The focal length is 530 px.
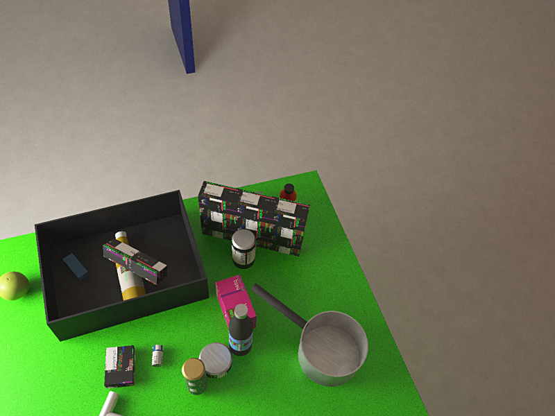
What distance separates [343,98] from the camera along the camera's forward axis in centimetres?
288.3

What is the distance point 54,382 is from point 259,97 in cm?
190.1

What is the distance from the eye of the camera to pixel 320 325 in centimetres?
143.0

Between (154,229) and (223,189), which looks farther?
(154,229)

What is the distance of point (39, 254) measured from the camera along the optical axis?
137.9 cm

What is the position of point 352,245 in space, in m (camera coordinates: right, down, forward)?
(0.333, 0.166, 2.357)

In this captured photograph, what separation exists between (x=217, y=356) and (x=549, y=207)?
1.94 m

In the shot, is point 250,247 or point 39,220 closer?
point 250,247

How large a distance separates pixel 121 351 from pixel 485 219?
1817 millimetres

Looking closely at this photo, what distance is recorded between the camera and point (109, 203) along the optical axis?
2.40 meters

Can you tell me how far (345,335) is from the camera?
1428 millimetres

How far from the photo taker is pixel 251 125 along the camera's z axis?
8.949ft

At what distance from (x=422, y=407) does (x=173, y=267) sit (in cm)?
76.5

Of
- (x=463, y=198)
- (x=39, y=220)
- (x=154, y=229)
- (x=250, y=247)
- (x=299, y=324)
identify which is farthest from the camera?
(x=463, y=198)

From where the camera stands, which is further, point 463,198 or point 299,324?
point 463,198

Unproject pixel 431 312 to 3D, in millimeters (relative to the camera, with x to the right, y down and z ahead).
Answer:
(640, 435, 2197)

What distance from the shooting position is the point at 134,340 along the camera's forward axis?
1.39 meters

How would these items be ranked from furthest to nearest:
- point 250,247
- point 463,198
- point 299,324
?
1. point 463,198
2. point 250,247
3. point 299,324

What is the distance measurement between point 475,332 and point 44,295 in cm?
165.4

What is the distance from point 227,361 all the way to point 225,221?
0.39 m

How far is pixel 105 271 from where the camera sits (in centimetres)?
149.2

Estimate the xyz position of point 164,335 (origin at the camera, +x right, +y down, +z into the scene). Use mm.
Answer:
(-301, 338, 1402)

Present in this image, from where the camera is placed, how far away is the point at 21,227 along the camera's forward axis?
230.1 cm
